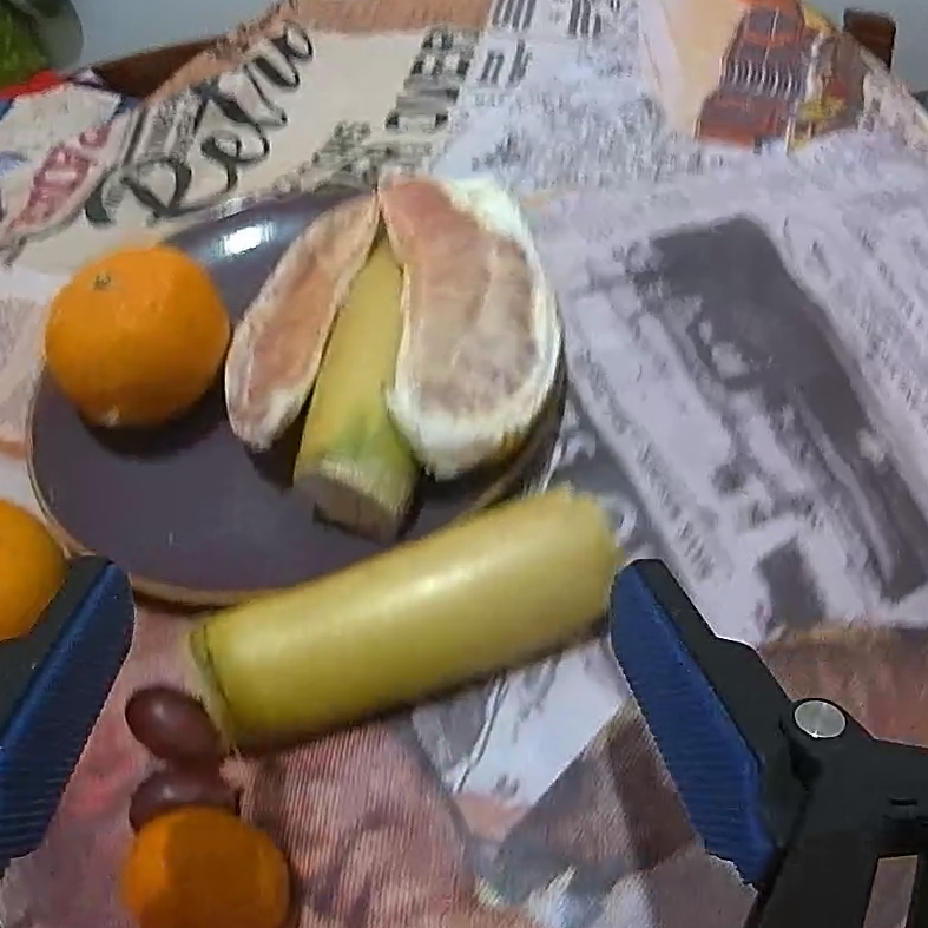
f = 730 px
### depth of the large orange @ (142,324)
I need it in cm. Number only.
22.4

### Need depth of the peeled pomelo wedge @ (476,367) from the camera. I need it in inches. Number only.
8.0

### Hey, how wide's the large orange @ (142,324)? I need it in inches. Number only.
2.5

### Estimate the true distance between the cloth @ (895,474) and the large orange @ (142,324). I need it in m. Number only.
0.253

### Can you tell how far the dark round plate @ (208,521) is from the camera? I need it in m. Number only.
0.225

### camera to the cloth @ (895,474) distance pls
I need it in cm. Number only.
19.5

